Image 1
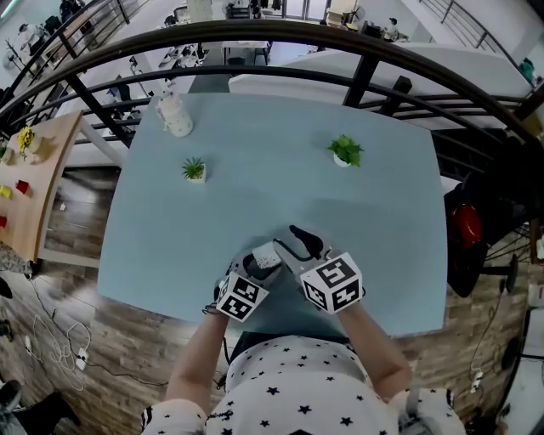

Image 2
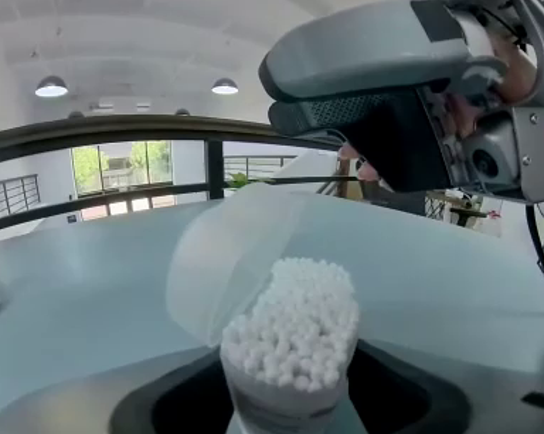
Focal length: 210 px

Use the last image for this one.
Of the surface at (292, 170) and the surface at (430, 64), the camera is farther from the surface at (292, 170).
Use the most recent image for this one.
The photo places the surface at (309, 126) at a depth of 112 millimeters.
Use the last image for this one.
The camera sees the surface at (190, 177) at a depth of 5868 millimeters.
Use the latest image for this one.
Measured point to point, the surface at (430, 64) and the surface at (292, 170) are 3127 millimeters apart.
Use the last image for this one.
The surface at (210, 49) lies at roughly 4142 millimeters from the camera.
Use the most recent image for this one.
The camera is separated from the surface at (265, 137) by 865 millimeters.
